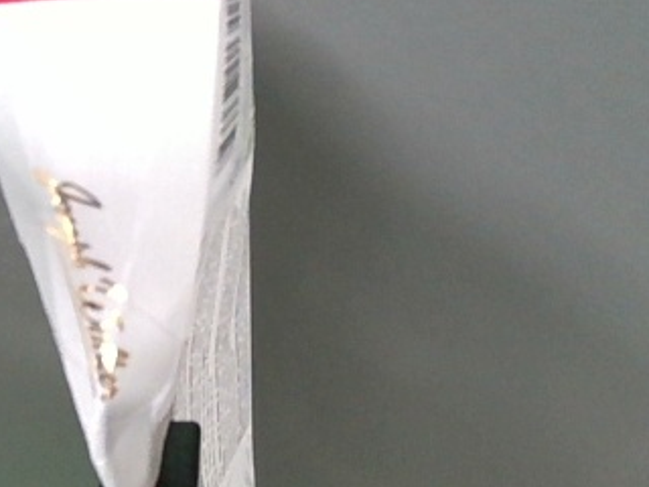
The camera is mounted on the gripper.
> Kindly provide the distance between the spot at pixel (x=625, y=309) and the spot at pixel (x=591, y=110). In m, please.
0.091 m
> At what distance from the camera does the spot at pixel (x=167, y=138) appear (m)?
0.111 m
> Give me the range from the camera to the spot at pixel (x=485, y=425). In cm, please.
38.9 cm
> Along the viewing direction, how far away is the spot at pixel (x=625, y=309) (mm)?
361 mm
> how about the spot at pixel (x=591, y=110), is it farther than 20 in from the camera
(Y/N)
N
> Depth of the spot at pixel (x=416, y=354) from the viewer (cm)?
37.5 cm
